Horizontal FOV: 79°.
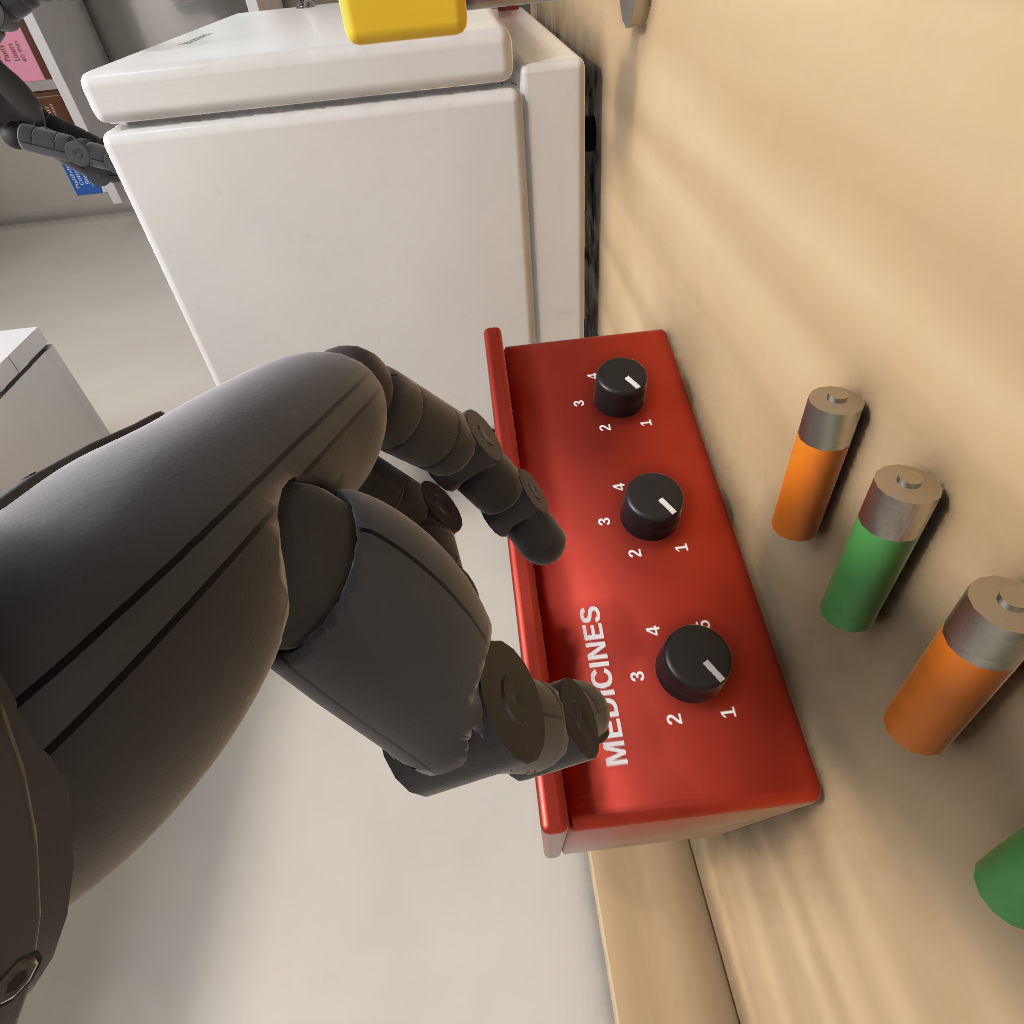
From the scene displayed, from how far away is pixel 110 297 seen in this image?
1236mm

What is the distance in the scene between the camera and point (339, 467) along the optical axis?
0.329ft

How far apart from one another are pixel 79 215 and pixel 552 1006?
2.063 metres

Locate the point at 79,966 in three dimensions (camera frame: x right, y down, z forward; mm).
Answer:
(-285, 300, 407)

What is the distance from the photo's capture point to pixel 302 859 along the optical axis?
1.459ft

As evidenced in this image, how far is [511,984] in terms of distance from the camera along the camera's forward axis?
383 millimetres

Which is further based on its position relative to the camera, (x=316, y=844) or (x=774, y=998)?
(x=316, y=844)

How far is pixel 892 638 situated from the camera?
0.166m

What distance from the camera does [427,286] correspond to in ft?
1.626

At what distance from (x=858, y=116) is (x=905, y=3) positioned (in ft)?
0.077

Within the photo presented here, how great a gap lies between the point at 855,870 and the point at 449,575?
0.192 meters

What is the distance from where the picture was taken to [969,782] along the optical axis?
14.3 cm

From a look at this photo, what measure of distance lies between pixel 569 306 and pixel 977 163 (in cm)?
41.7

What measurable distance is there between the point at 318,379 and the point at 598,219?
44.3 centimetres

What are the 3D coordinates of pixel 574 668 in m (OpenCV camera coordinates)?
(0.024, 0.061, 0.242)

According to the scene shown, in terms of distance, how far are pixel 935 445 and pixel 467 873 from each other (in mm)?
413

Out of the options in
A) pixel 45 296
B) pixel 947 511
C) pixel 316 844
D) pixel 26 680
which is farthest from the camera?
pixel 45 296

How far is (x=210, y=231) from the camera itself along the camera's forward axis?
0.454m

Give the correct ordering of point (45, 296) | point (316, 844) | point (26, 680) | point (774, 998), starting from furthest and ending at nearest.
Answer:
1. point (45, 296)
2. point (316, 844)
3. point (774, 998)
4. point (26, 680)

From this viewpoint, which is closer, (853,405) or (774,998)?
(853,405)

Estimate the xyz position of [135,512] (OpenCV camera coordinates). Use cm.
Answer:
(-4.0, 0.0, 6.6)

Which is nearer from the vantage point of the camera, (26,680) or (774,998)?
(26,680)

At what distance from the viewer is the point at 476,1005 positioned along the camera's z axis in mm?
377
